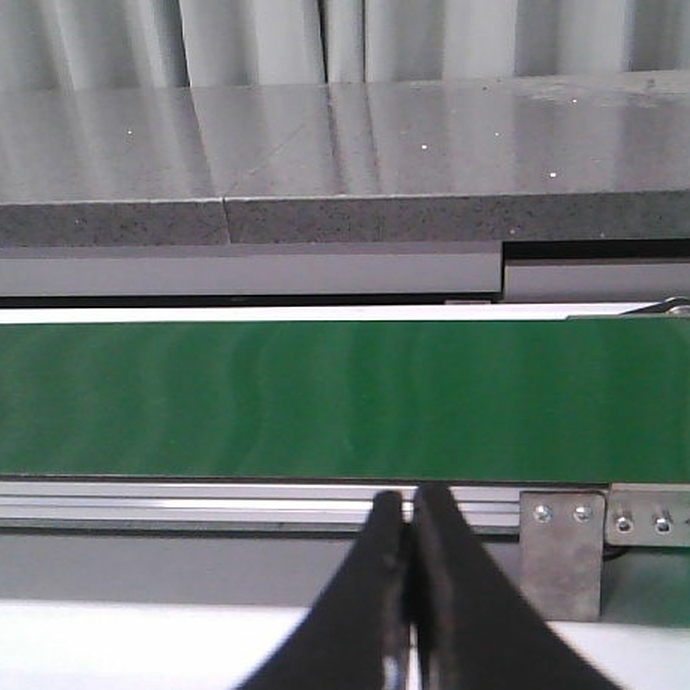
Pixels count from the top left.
Do you know how wide the metal bracket is?
A. 3 cm B. 6 cm
A
depth from camera for the metal bracket
A. 43 cm B. 30 cm
B
